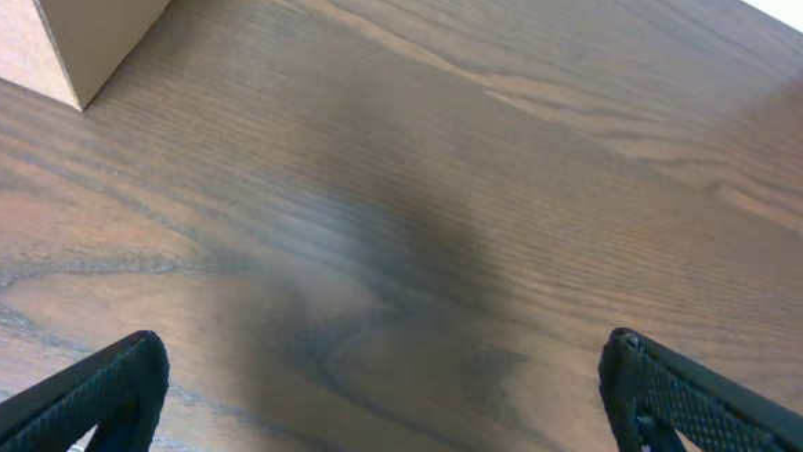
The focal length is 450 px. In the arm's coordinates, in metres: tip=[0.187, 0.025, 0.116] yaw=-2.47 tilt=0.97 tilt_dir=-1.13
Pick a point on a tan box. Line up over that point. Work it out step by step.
Tan box: at (49, 14)
Where the gripper would land: (288, 408)
Offset right in the picture ≈ -0.121 m
Offset up in the picture ≈ 0.136 m
Picture right, in the arm's axes = (cos(yaw), sin(yaw)) = (cos(-2.47), sin(-2.47)) = (-0.783, -0.622)
Picture up, in the arm's axes = (-sin(yaw), cos(yaw)) = (0.622, -0.783)
Move = offset right · picture right + offset up · picture up = -0.121 · (-0.783, -0.622) + 0.136 · (0.622, -0.783) = (0.179, -0.031) m
New position = tip + move = (0.187, 0.025) + (0.179, -0.031) = (0.366, -0.006) m
Length of the move = √(0.179² + (-0.031)²) = 0.182 m
Lined up to begin with (within 0.02 m)? 0.182 ≥ 0.02, so no
